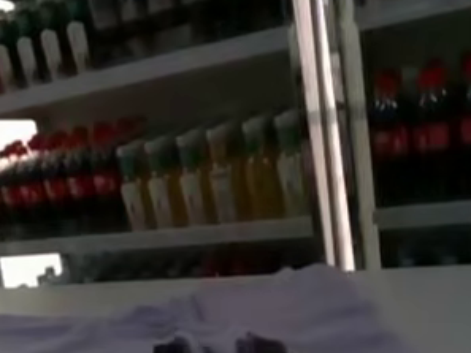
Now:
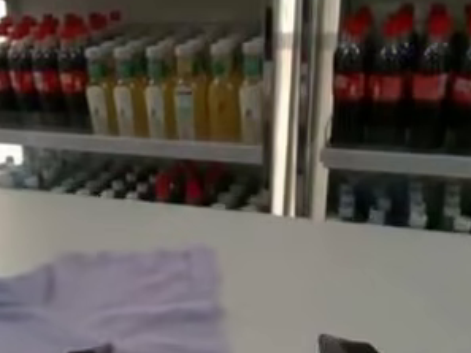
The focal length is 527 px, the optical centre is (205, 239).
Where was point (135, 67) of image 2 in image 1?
[167, 158]
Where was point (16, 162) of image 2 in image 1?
[56, 272]
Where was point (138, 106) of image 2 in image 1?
[175, 196]
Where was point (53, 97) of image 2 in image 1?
[88, 200]
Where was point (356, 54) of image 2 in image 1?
[393, 108]
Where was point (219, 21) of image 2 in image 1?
[244, 106]
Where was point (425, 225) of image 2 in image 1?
out of view
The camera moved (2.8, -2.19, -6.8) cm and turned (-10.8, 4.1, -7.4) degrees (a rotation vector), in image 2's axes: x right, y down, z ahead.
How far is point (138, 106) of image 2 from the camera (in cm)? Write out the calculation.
Same point in image 1: (175, 196)
Lens distortion: small
Corrected for the turn = (175, 196) rotated by (10.8, -4.1, 7.4) degrees = (148, 87)
Parallax in y = 87 - 106 = -19 px
Pixels from centre = 87 - 239 = -152 px
Depth = (focal length * move down - pixels from centre * move ahead) / parallax = (527 * (-2.19) - (-152) * (-6.8)) / (-19) = (-1154.13 - 1033.6) / (-19) = -2187.73 / (-19) = 115.1 cm
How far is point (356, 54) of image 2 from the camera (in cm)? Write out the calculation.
Same point in image 1: (393, 108)
Lens distortion: small
Corrected for the turn = (393, 108) rotated by (10.8, -4.1, 7.4) degrees = (384, 26)
Parallax in x = 384 - 356 = 28 px
Pixels from centre = 384 - 205 = 179 px
Depth = (focal length * move right - pixels from centre * move ahead) / parallax = (527 * 2.8 - 179 * (-6.8)) / 28 = (1475.6 - (-1217.2)) / 28 = 2692.8 / 28 = 96.2 cm
